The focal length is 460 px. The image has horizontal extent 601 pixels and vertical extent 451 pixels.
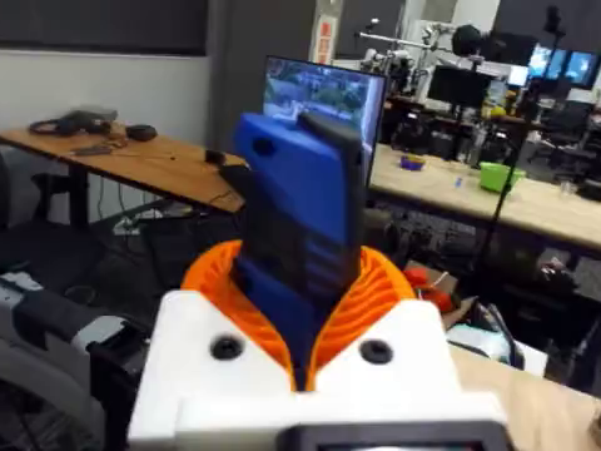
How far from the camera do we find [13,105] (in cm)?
200.7

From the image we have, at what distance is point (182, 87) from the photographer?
2.960 meters

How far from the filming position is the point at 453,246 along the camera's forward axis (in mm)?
2921

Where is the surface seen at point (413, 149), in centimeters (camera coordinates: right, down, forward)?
(69.3, -46.6, 282.6)

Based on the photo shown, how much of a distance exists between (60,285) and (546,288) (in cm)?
202.0

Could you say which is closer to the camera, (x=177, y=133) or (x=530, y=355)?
(x=530, y=355)

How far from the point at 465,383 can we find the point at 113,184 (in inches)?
97.04

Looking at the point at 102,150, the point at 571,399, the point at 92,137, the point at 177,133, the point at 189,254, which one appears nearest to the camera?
the point at 571,399

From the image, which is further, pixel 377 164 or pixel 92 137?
pixel 377 164

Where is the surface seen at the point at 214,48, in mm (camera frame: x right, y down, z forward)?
(-584, -1208, 3078)

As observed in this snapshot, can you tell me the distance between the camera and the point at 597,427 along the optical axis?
0.715 metres

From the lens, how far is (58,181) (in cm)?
181.9

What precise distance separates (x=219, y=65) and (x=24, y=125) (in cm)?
142.6

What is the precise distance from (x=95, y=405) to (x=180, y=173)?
4.521ft

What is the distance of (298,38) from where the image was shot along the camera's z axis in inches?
109.06

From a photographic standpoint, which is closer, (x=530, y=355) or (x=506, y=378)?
(x=506, y=378)

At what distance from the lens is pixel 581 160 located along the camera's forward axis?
5.984 metres

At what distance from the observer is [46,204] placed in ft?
6.022

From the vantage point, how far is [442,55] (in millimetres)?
6142

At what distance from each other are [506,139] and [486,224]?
760 mm

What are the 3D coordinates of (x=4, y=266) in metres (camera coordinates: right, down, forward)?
(-0.359, 0.049, 0.544)

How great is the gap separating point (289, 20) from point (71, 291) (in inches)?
76.96

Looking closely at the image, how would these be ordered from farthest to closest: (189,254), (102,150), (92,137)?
(92,137) → (102,150) → (189,254)
